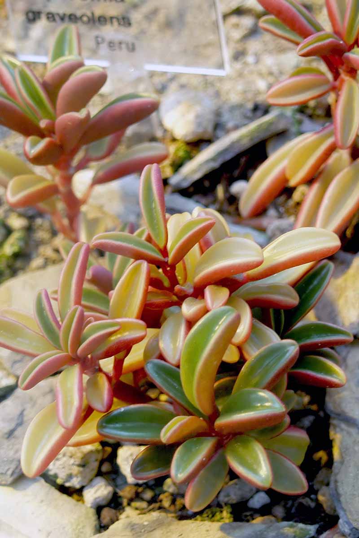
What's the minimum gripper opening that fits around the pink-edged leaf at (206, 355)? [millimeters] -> 14
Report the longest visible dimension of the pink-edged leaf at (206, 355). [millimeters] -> 35
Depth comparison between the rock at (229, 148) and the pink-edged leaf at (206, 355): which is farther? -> rock
